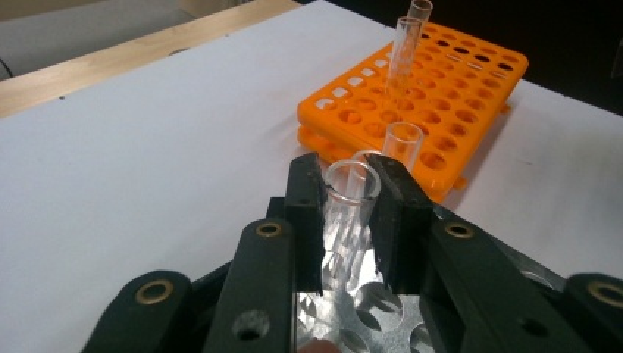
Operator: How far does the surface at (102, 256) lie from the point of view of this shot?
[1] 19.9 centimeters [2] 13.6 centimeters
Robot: 1
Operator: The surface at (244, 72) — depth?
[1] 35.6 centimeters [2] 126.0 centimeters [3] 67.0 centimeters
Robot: 1
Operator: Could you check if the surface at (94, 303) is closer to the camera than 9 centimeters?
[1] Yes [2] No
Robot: 2
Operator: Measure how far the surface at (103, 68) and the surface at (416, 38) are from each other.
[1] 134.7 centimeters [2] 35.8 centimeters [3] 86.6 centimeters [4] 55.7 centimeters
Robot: 2
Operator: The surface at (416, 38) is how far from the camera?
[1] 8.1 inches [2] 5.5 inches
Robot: 1
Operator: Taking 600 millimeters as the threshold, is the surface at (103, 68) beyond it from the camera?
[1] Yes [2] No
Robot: 2
